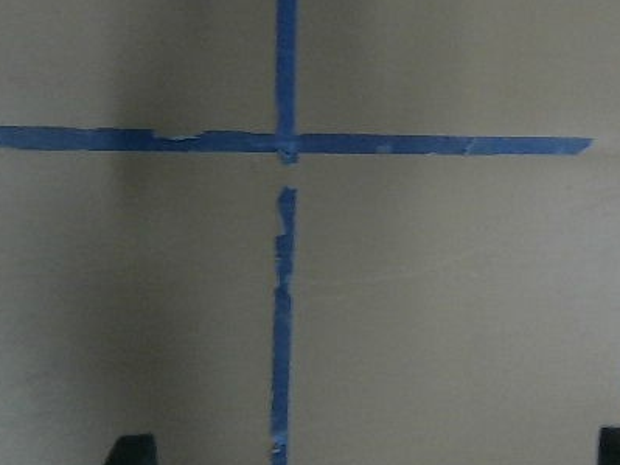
is the spot at pixel (5, 84) closer than 0.1 m to the camera
Answer yes or no. no
How far into the scene is the spot at pixel (356, 237), counting from the camera? In metres, please. Round it. Just the number. 0.38
Estimate how far from the lens the spot at pixel (219, 104) is. In metres, please. Round it. Just the number. 0.34
